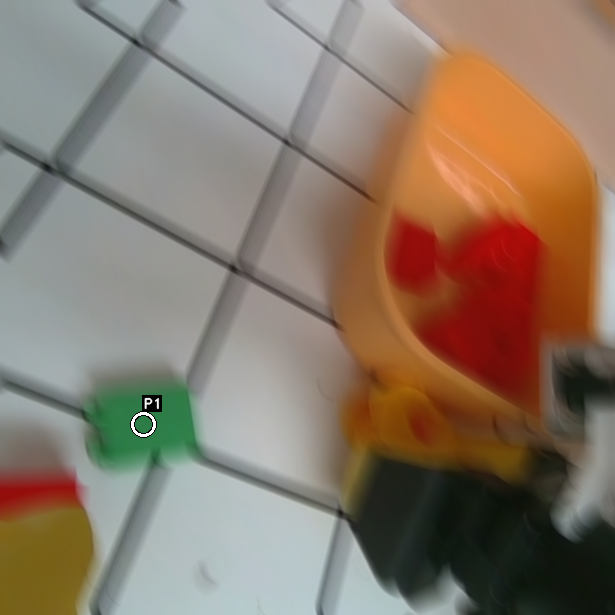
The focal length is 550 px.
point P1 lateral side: left
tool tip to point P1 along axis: 0.119 m
